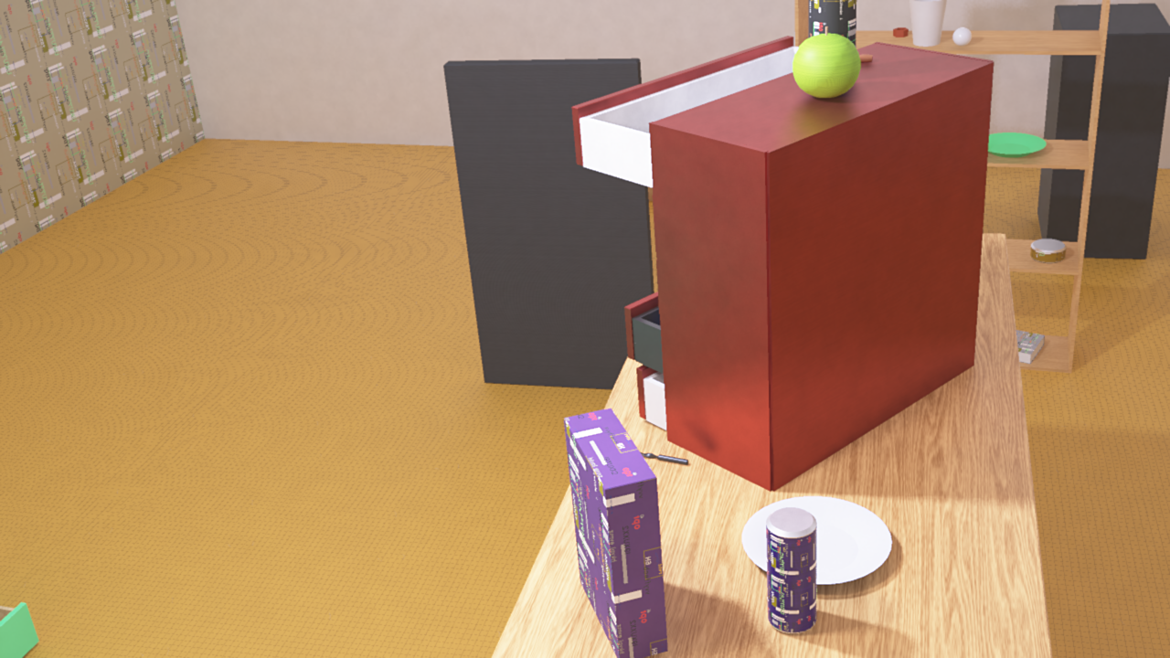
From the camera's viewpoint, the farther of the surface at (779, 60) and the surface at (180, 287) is the surface at (180, 287).
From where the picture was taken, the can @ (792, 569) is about 133 cm away.
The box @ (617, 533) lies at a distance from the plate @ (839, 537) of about 36 cm.
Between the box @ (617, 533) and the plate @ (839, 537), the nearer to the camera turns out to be the box.
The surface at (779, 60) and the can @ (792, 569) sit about 85 cm from each other.
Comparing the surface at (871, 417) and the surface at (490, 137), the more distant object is the surface at (490, 137).
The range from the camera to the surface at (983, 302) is 205 cm.
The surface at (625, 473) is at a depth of 128 cm.
